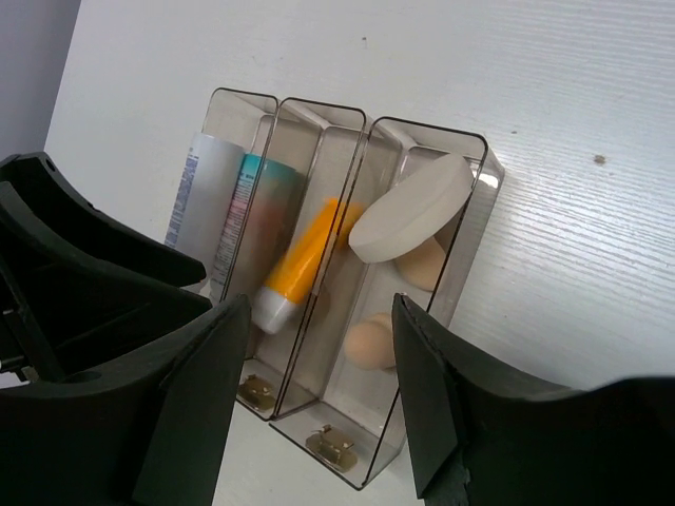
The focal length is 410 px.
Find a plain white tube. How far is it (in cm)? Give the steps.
Location: (214, 158)
Endpoints: (176, 196), (227, 210)
Apparent span = √((227 − 176)² + (210 − 196)²) = 53 px
Real span ≈ 4.1 cm
Depth = focal length × real span / apparent span = 410 × 4.1 / 53 = 31.7 cm
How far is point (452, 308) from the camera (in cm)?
29.3
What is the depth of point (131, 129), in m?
0.510
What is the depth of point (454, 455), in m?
0.076
